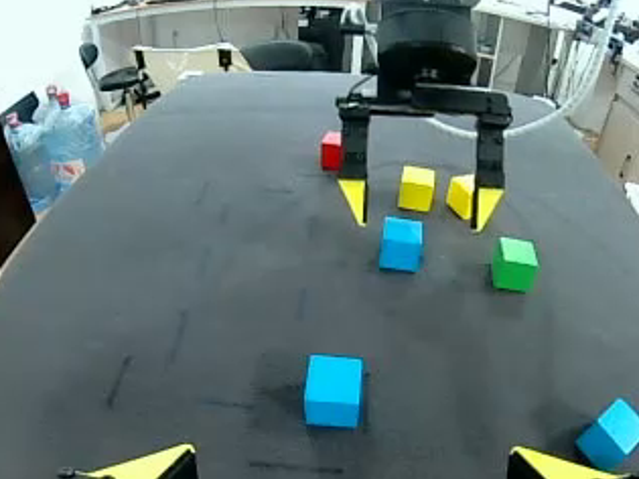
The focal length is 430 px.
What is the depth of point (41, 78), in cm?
168.1
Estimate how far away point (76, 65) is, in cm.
162.9
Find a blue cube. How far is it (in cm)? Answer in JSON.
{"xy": [333, 388], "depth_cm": 23.0}
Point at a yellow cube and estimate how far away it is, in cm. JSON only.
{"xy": [418, 181], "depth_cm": 38.1}
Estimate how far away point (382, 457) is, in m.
0.233
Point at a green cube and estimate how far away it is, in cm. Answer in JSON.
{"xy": [518, 258], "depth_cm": 31.4}
